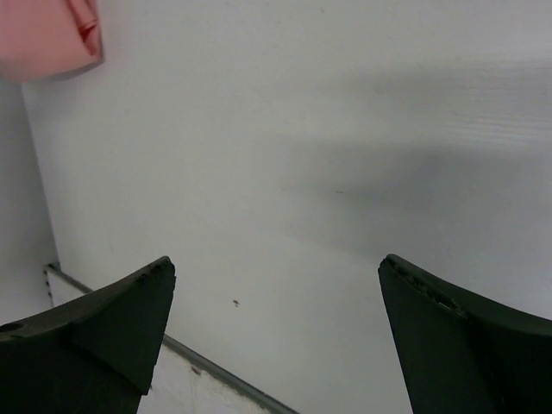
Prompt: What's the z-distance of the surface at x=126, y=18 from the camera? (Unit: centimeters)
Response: Approximately 41.0cm.

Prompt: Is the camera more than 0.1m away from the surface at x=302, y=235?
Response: Yes

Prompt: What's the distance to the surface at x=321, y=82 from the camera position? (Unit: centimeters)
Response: About 27.8cm.

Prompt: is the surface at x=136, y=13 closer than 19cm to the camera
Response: No

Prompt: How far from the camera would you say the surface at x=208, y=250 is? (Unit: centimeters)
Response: Somewhere near 42.1cm.

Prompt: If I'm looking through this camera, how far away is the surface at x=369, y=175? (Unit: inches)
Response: Depth: 10.7in.

